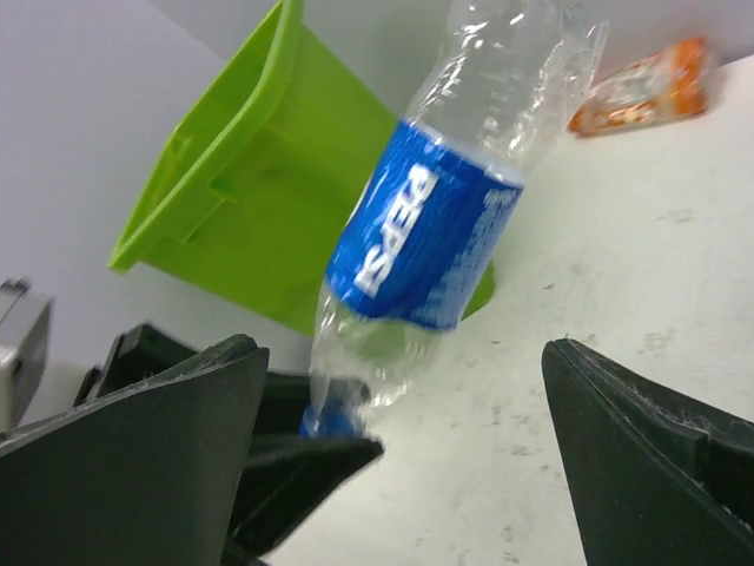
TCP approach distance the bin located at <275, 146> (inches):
12.2
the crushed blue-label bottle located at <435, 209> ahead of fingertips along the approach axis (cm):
6.4
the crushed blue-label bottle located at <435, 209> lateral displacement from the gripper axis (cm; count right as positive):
+1.2
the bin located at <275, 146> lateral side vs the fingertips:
left
